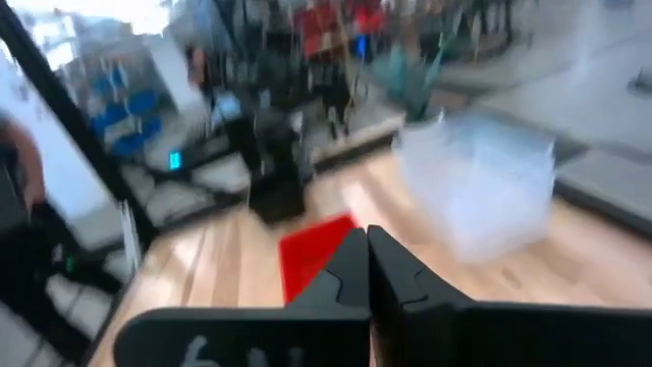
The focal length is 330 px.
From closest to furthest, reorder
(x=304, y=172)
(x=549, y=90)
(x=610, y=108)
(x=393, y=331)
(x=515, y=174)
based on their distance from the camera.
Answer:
(x=393, y=331)
(x=515, y=174)
(x=304, y=172)
(x=610, y=108)
(x=549, y=90)

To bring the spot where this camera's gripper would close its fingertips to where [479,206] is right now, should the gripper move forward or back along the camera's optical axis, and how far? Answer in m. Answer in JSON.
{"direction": "forward", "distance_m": 0.268}

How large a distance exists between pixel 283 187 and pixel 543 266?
53.2 cm

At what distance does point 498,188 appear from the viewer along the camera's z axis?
0.373m

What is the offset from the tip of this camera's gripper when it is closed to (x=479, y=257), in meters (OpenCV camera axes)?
(0.182, 0.074, 0.319)

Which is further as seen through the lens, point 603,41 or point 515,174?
point 603,41

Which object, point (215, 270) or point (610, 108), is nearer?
point (215, 270)

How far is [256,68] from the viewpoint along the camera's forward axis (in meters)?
0.511

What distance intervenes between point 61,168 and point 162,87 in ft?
4.445

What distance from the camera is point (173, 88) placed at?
12.824 ft

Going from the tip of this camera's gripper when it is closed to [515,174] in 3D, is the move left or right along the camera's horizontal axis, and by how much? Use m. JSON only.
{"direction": "right", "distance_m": 0.197}

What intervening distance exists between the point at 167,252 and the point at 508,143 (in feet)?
2.293

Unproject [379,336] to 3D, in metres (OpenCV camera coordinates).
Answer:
(0.012, 0.036, 0.078)

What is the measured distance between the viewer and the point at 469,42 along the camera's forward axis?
3.976 metres

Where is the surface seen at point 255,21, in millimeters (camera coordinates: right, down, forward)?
(-125, -272, 550)

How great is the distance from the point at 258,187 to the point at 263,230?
124 mm

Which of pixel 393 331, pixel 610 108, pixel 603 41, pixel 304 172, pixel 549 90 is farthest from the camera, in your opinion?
pixel 603 41

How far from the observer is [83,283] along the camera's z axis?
788mm

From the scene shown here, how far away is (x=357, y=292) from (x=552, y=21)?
514.6 cm

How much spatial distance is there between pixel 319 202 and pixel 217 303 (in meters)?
0.281

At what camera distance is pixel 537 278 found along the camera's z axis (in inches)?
14.69

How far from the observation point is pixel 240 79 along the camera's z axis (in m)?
0.516

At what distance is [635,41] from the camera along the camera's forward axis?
10.769 feet

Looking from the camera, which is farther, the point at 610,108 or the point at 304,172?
the point at 610,108

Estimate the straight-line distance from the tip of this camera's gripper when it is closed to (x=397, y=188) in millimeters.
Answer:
550

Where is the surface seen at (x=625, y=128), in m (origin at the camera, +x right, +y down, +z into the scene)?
(1.939, -0.373, 2.168)

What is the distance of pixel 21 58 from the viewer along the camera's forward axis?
0.583 meters
